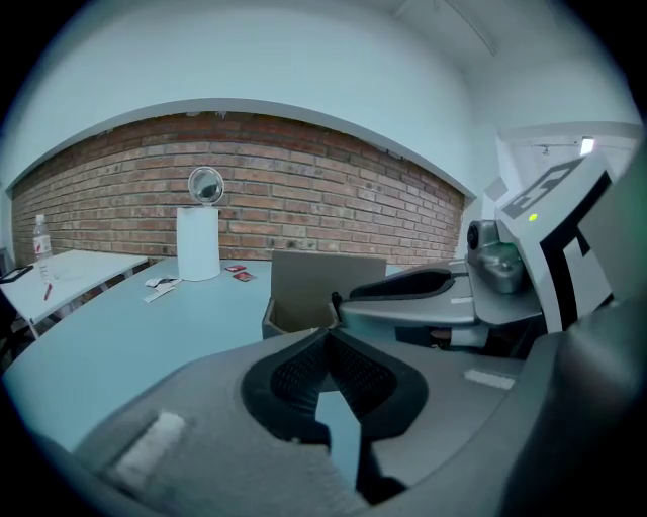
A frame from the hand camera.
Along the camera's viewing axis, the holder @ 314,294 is 186 millimeters out.
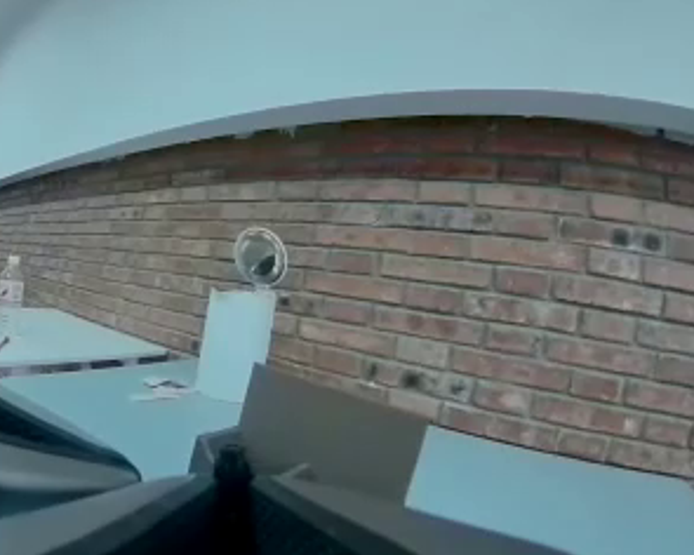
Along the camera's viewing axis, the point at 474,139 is 765 millimeters out.
